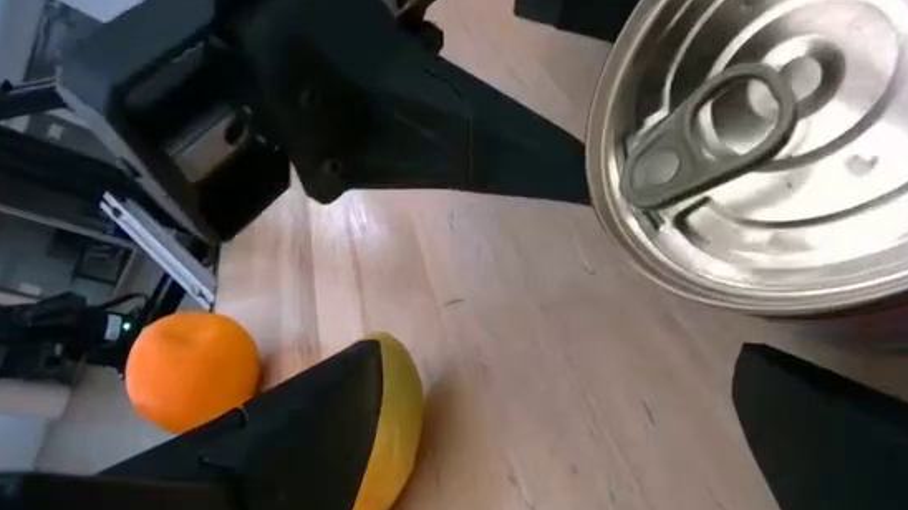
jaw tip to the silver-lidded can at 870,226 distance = 59 millimeters
